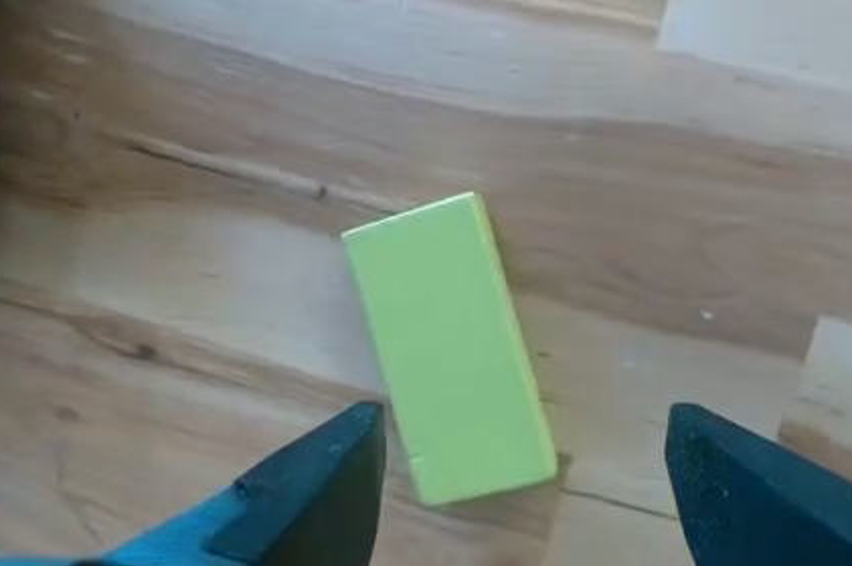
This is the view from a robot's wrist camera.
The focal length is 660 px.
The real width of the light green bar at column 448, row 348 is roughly 30 millimeters.
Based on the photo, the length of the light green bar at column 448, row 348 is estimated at 61 millimeters.
